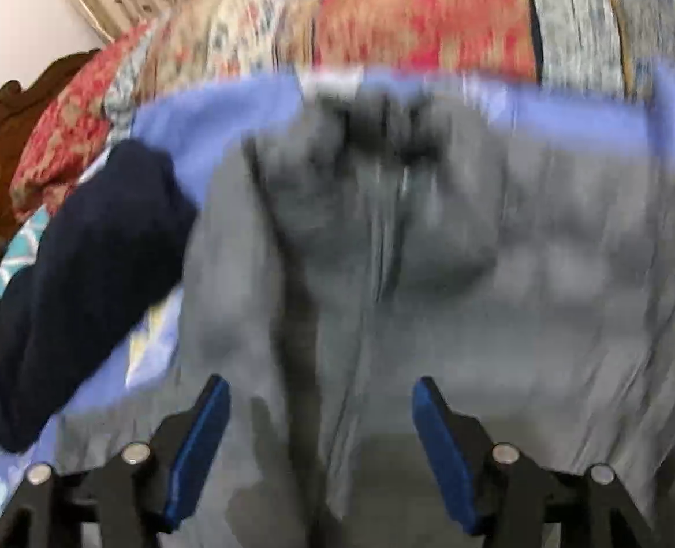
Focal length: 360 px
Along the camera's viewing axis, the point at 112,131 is 53.6 cm out.
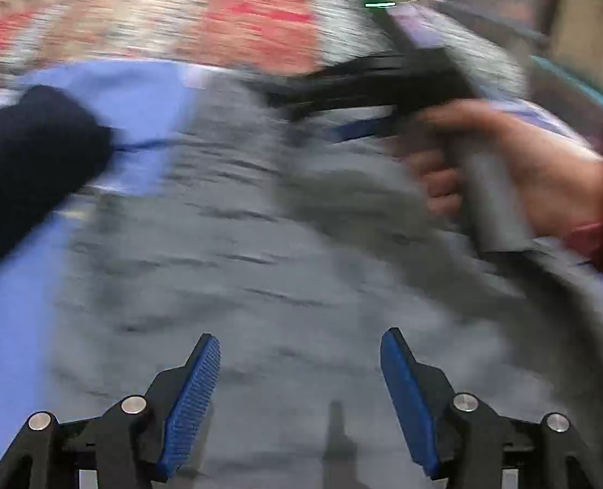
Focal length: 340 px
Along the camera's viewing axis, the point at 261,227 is 30.1 cm out.
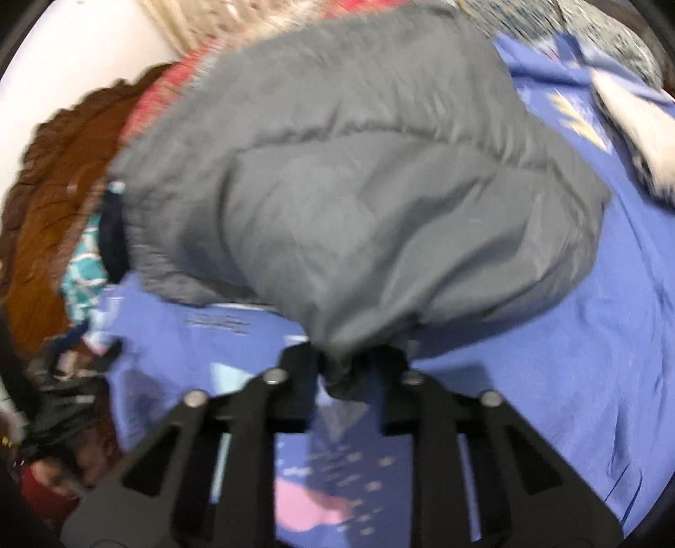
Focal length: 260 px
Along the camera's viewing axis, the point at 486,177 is 9.4 cm out.
